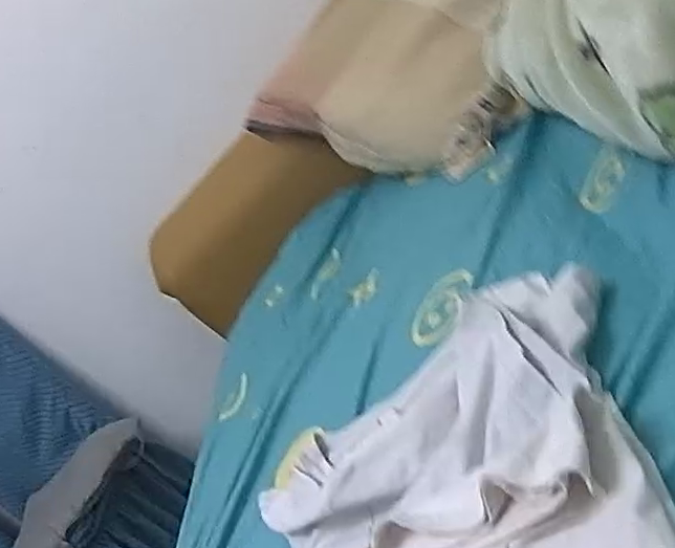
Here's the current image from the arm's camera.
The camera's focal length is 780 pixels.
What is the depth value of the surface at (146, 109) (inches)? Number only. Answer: 51.3
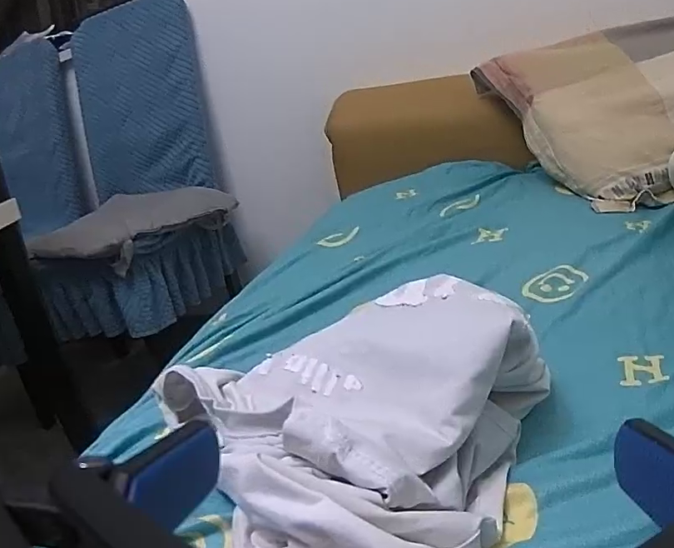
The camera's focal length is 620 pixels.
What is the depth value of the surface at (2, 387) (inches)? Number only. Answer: 64.7
